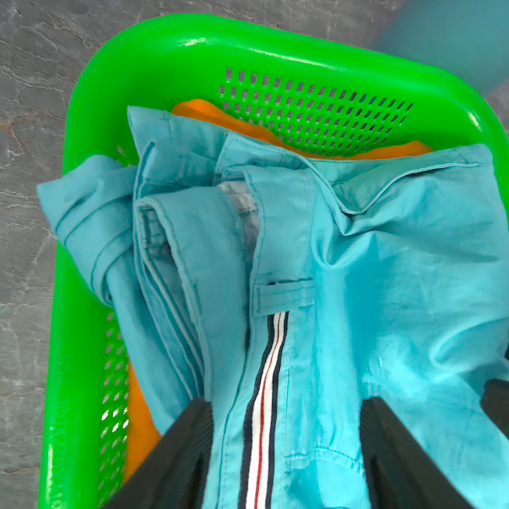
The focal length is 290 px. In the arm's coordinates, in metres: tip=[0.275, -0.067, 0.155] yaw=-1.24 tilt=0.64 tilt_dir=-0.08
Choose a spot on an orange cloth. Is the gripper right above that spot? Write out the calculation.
Orange cloth: at (141, 433)
Going straight down, the gripper lands at: (253, 371)
Error right in the picture: about -0.054 m
Error up in the picture: about -0.034 m
Picture right, in the arm's axes = (cos(yaw), sin(yaw)) = (cos(-1.24), sin(-1.24)) = (0.325, -0.946)
Picture up, in the arm's axes = (-sin(yaw), cos(yaw)) = (0.946, 0.325)
Move = error right * picture right + error up * picture up = -0.054 * (0.325, -0.946) + (-0.034) * (0.946, 0.325) = (-0.050, 0.040) m
Target = tip + move = (0.275, -0.067) + (-0.050, 0.040) = (0.225, -0.027) m
Length of the move = sqrt((-0.050)^2 + 0.040^2) = 0.064 m
Lined up (within 0.02 m)? 0.064 >= 0.02, so no
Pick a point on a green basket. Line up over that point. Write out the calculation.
Green basket: at (353, 99)
Going straight down, the gripper lands at: (253, 371)
Error right in the picture: about 0.067 m
Error up in the picture: about 0.151 m
Picture right, in the arm's axes = (cos(yaw), sin(yaw)) = (cos(-1.24), sin(-1.24)) = (0.325, -0.946)
Picture up, in the arm's axes = (-sin(yaw), cos(yaw)) = (0.946, 0.325)
Move = error right * picture right + error up * picture up = 0.067 * (0.325, -0.946) + 0.151 * (0.946, 0.325) = (0.165, -0.014) m
Target = tip + move = (0.275, -0.067) + (0.165, -0.014) = (0.440, -0.081) m
Length of the move = sqrt(0.165^2 + (-0.014)^2) = 0.166 m
Lined up already (within 0.02 m)? 0.166 >= 0.02, so no
